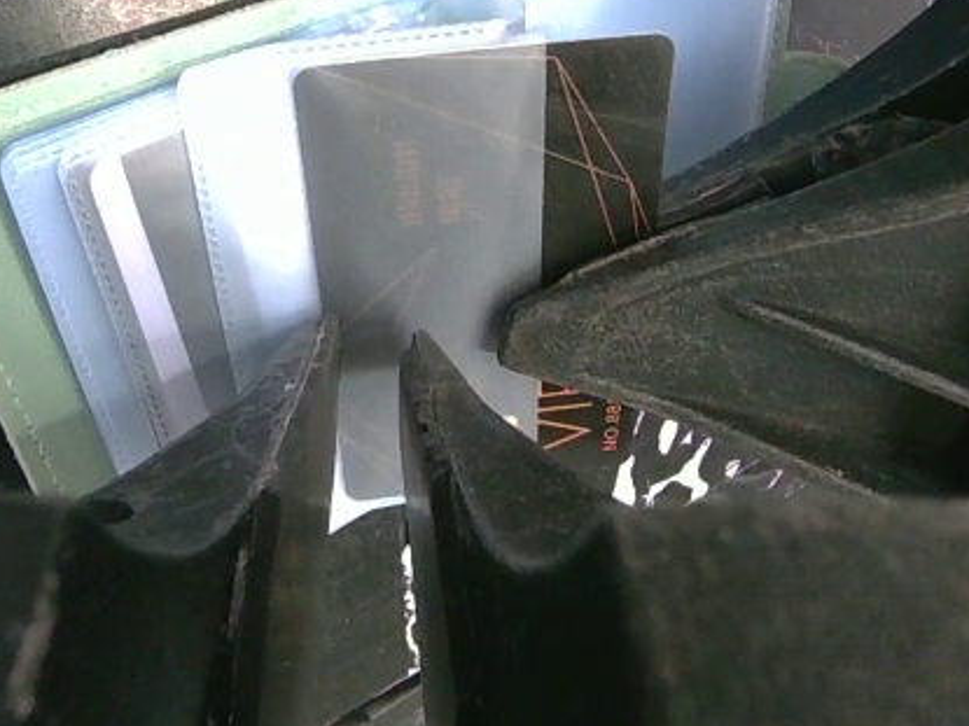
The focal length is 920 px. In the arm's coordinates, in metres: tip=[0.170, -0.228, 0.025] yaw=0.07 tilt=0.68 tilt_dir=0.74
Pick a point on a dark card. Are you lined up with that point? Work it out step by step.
Dark card: at (608, 122)
Spot straight below the gripper: (352, 338)
Gap right in the image ≈ 0.032 m
Gap up in the image ≈ 0.038 m
Image right, in the arm's axes = (cos(yaw), sin(yaw)) = (cos(0.07), sin(0.07)) = (0.998, 0.070)
Image up, in the arm's axes = (-sin(yaw), cos(yaw)) = (-0.070, 0.998)
Move = gap right × image right + gap up × image up = 0.032 × (0.998, 0.070) + 0.038 × (-0.070, 0.998) = (0.029, 0.040) m
New position = tip + move = (0.170, -0.228) + (0.029, 0.040) = (0.199, -0.188) m
Distance to move = √(0.029² + 0.040²) = 0.049 m
Lined up (within 0.02 m)? 0.049 ≥ 0.02, so no
